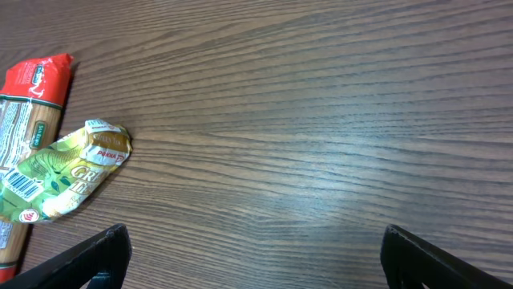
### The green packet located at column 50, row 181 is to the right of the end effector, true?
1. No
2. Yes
1

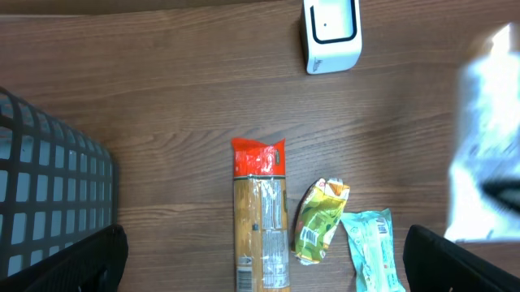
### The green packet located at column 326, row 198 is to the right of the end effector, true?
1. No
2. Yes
2

